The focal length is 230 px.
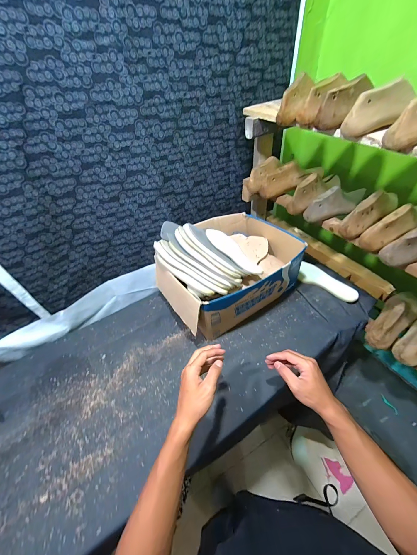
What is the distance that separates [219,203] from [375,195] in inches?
20.61

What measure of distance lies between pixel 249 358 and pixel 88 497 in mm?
423

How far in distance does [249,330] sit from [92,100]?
70.3 centimetres

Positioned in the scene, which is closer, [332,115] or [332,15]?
[332,115]

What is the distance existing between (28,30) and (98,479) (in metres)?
0.885

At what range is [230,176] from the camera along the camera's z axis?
0.869 metres

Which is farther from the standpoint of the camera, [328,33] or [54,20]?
[328,33]

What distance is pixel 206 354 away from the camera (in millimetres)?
425

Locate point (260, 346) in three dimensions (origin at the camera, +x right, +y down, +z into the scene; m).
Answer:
(0.141, 0.187, 0.611)

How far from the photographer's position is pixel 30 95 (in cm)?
48.4

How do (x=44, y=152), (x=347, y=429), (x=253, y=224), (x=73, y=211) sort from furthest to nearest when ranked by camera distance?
(x=253, y=224)
(x=73, y=211)
(x=44, y=152)
(x=347, y=429)

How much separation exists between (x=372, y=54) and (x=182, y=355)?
101.2cm

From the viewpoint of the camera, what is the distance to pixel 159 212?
2.586ft

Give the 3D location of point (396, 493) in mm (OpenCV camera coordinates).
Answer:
(276, 317, 331)

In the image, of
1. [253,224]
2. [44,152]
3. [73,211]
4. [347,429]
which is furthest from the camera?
[253,224]

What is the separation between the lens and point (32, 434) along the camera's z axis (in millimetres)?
521

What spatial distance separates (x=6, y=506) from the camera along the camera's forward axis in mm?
429

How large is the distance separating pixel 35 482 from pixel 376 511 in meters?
0.612

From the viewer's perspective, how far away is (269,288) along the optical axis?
24.21 inches

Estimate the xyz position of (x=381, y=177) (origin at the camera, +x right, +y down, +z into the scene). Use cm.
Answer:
(58.0, -33.6, 75.8)

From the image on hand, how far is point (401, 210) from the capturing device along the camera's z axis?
1.681 ft

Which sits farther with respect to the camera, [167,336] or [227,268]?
[167,336]

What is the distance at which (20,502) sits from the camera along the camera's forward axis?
0.433 m
